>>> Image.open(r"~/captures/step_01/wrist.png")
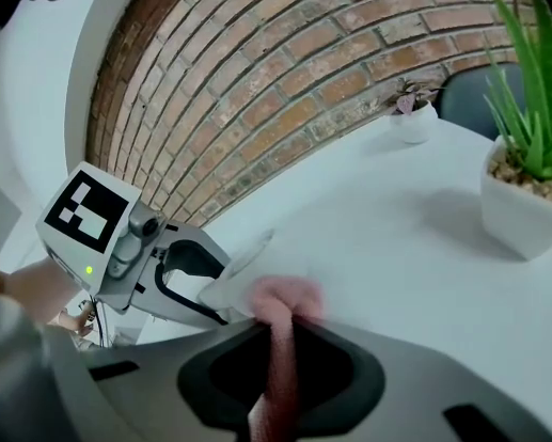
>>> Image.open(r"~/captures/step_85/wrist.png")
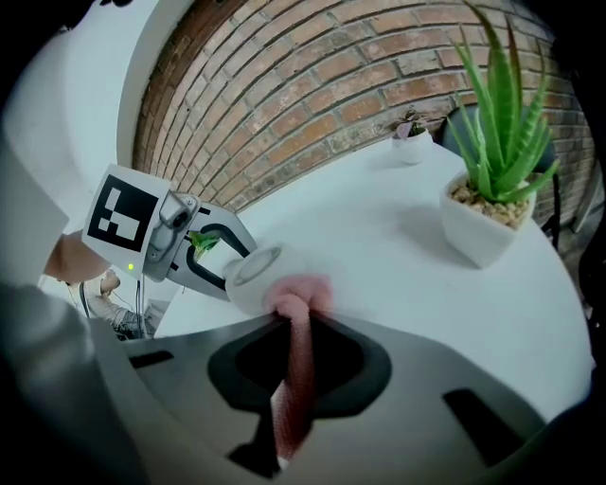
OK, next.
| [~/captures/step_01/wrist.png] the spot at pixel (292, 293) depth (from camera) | 10 cm |
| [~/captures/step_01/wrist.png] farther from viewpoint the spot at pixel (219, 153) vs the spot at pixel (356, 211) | the spot at pixel (219, 153) |
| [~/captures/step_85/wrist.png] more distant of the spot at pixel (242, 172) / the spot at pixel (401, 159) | the spot at pixel (242, 172) |
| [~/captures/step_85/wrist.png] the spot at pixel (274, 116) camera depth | 31 cm |
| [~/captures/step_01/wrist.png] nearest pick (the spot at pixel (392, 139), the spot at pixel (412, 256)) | the spot at pixel (412, 256) |
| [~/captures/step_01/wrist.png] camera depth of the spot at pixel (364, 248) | 12 cm |
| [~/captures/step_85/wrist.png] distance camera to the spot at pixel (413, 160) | 16 cm |
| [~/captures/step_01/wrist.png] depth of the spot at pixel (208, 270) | 19 cm |
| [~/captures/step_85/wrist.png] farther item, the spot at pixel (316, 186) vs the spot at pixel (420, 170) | the spot at pixel (316, 186) |
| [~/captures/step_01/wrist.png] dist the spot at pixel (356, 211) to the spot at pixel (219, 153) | 41 cm |
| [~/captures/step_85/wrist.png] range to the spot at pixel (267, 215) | 36 cm |
